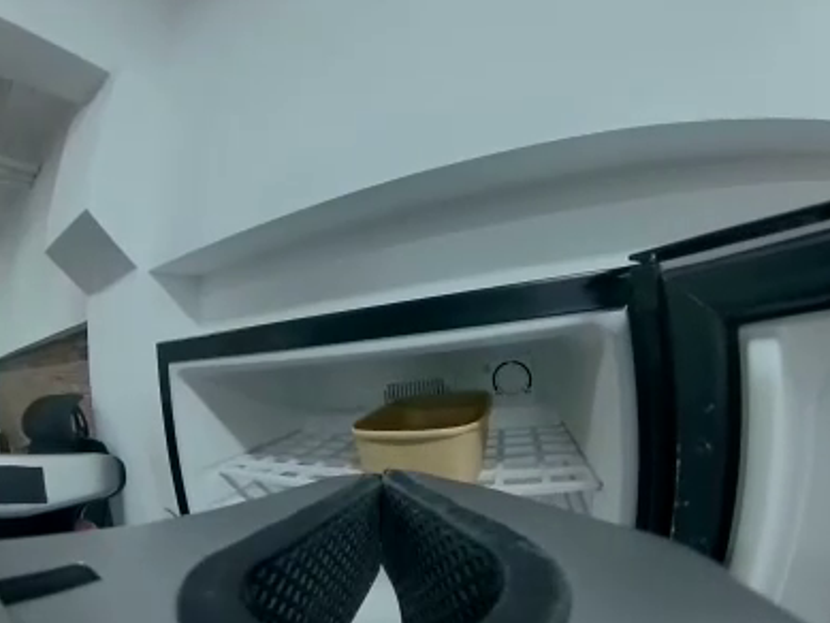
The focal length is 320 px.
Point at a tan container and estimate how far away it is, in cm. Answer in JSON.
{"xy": [423, 436], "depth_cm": 23.3}
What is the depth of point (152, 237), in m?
0.757
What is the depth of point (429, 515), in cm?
8.0
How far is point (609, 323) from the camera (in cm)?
15.9
